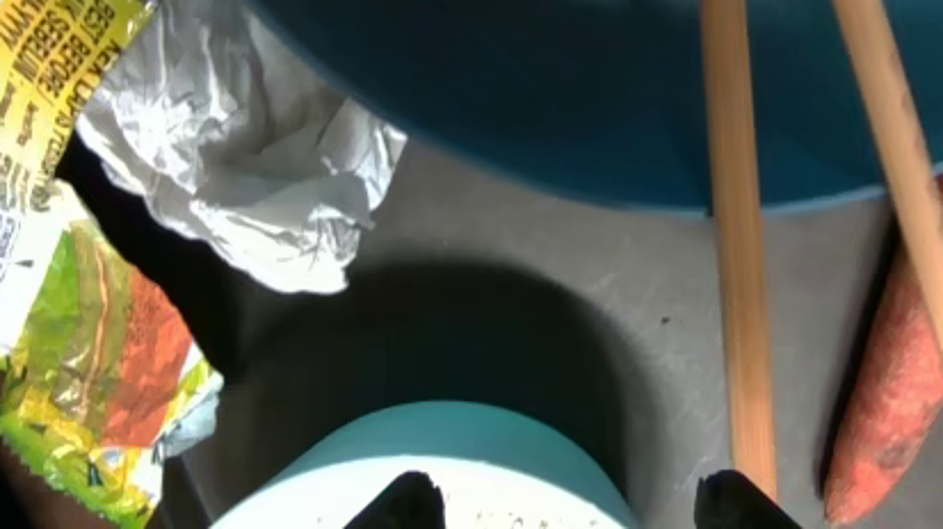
(1) To back away from the white tissue at [250, 151], should the gripper move toward the left or right side of the image? Return JSON.
Solution: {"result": "right"}
(2) If the image were rotated a full 360 degrees, which side would the white tissue at [250, 151] be on, left or right? Return JSON.
Solution: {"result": "left"}
